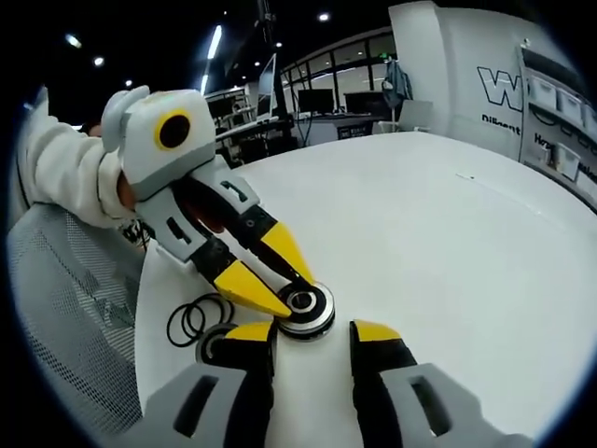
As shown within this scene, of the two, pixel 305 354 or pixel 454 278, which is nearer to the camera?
pixel 305 354

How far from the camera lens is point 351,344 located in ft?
0.332

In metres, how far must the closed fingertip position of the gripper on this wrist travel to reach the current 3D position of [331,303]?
0.019

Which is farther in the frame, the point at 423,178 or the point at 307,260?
the point at 423,178

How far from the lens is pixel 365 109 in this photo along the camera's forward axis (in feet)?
7.396

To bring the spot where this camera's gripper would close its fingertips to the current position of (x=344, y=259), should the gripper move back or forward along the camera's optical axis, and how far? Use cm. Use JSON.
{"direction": "forward", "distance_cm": 5.1}

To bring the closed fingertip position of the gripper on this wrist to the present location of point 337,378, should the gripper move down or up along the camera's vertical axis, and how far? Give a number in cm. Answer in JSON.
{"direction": "down", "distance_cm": 2.7}

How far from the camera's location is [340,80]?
311.5cm

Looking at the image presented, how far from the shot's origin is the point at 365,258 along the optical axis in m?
0.174

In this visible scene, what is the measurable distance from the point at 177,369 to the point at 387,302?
170mm

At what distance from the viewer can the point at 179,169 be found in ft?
0.371

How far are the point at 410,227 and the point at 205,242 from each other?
201mm

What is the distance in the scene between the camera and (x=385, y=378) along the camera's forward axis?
0.148ft

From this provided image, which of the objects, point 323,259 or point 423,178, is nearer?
point 323,259

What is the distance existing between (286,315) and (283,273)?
0.033 meters

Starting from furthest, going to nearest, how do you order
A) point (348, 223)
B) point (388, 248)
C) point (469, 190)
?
1. point (469, 190)
2. point (348, 223)
3. point (388, 248)

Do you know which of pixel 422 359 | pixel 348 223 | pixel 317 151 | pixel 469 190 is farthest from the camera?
pixel 317 151

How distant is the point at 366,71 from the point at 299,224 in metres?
3.807

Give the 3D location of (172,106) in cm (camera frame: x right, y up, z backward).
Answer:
(-8.0, 7.3, -8.0)

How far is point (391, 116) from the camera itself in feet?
6.635

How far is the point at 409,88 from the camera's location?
1617 mm

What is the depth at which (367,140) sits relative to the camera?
63.7 centimetres

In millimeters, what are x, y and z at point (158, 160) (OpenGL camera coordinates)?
(-89, 42, -88)

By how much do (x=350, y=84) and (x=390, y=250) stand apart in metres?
4.044

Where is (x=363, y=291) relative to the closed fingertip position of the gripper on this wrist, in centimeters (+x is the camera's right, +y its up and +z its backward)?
(4.0, 1.3, -1.8)

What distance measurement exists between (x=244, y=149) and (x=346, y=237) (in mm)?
3533

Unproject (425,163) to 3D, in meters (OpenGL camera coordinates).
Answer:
(0.278, 0.153, -0.383)
